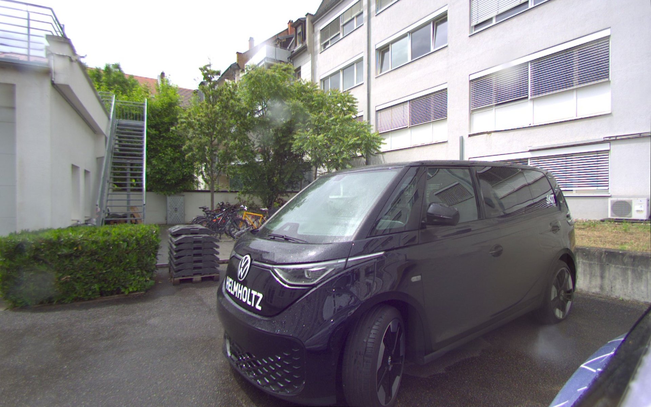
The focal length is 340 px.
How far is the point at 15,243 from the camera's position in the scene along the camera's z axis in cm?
465

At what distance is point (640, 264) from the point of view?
15.5ft

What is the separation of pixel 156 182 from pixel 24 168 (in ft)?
36.8

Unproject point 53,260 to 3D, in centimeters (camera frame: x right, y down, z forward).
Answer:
(-388, 85, 488)

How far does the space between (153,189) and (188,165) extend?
2.10 metres

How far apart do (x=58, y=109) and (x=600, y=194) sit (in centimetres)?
1366

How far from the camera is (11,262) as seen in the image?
464 centimetres

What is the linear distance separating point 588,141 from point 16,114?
13.8m

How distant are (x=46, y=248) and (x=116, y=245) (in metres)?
0.86

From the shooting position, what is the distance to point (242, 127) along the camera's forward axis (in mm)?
14741

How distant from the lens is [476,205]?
330 cm

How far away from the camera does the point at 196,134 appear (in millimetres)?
13413

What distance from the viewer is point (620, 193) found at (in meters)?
9.14

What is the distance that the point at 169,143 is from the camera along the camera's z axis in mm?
17432

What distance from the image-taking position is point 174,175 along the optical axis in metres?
17.0

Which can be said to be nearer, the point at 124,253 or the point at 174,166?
the point at 124,253

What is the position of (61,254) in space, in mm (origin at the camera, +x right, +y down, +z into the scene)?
(-3741, 756, 4854)

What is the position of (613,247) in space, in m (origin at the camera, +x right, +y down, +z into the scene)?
(4.42, 0.69, 5.09)

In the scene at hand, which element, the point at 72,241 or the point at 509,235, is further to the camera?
the point at 72,241

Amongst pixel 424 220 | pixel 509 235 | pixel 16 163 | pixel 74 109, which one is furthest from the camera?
pixel 74 109

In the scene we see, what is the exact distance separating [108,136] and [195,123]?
3045 mm

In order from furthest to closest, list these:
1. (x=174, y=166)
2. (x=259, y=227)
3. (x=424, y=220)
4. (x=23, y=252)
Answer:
1. (x=174, y=166)
2. (x=23, y=252)
3. (x=259, y=227)
4. (x=424, y=220)
